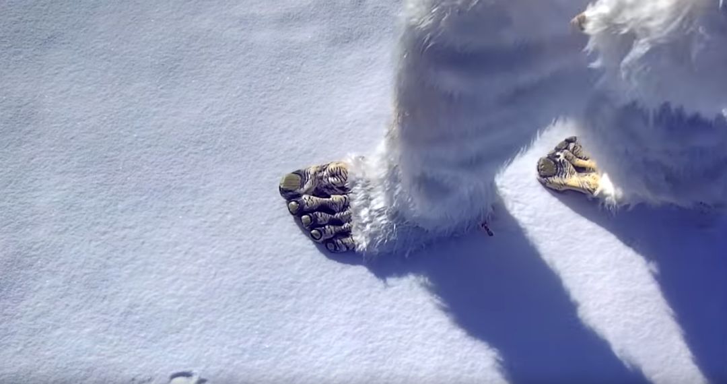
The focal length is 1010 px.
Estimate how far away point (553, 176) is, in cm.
180.4
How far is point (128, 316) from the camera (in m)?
1.694
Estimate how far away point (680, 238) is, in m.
1.756
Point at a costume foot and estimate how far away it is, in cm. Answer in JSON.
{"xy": [321, 203], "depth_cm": 176.8}
